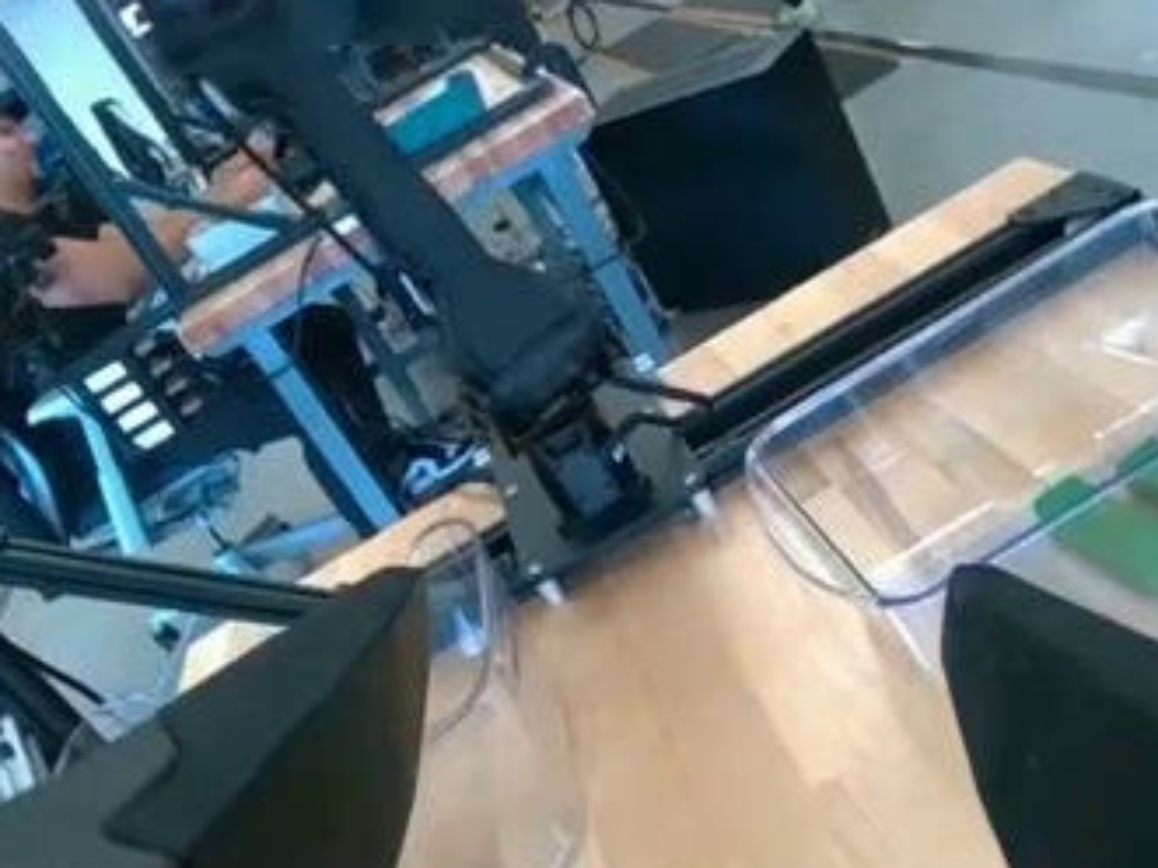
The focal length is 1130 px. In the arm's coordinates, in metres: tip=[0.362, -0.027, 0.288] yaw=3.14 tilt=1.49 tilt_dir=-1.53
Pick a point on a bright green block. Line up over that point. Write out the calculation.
Bright green block: at (1117, 533)
Where the gripper would land: below the picture
Gap right in the picture ≈ 0.085 m
Gap up in the picture ≈ 0.255 m
Picture right, in the arm's axes = (cos(yaw), sin(yaw)) = (cos(3.14), sin(3.14)) = (-1.000, 0.002)
Picture up, in the arm's axes = (-sin(yaw), cos(yaw)) = (-0.002, -1.000)
Move = gap right · picture right + gap up · picture up = 0.085 · (-1.000, 0.002) + 0.255 · (-0.002, -1.000) = (-0.086, -0.255) m
New position = tip + move = (0.362, -0.027) + (-0.086, -0.255) = (0.276, -0.282) m
Distance to move = √((-0.086)² + (-0.255)²) = 0.269 m
Lined up before the move (within 0.02 m)? 0.269 ≥ 0.02, so no
